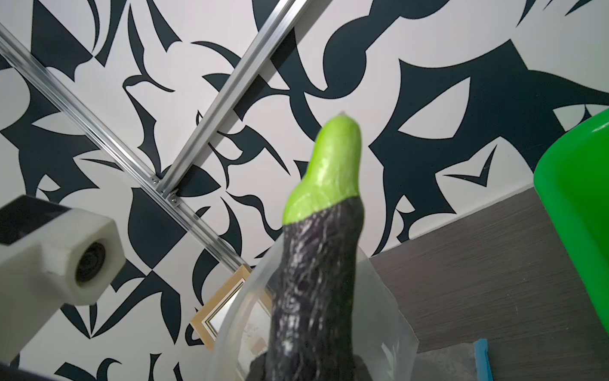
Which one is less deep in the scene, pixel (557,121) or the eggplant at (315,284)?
the eggplant at (315,284)
